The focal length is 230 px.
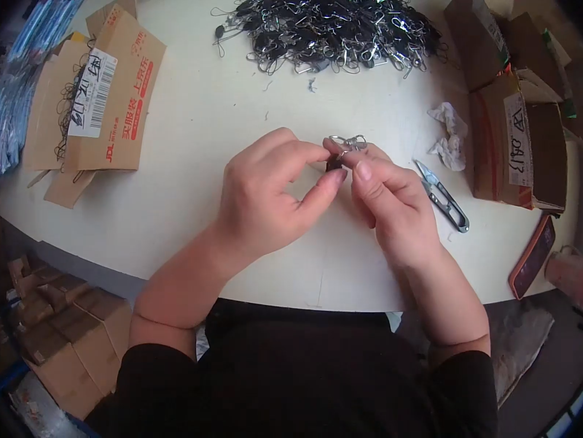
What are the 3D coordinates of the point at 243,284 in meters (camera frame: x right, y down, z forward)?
(-0.063, 0.085, 0.282)

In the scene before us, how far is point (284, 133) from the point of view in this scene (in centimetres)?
15.5

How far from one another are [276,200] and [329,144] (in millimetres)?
67

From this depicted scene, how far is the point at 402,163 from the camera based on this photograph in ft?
0.787

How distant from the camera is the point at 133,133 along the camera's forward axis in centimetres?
23.5

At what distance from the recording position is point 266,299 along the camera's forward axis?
0.925 feet

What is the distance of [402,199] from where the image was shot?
0.153 m

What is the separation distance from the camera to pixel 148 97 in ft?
0.789

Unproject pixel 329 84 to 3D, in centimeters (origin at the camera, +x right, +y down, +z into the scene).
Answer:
(4.5, -16.0, 23.0)

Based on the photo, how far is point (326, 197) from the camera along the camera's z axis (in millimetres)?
171

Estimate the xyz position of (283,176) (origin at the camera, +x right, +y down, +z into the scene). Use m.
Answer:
(-0.005, -0.028, 0.146)

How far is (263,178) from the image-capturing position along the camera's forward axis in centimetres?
14.0

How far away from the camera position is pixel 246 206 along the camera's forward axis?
0.489 feet
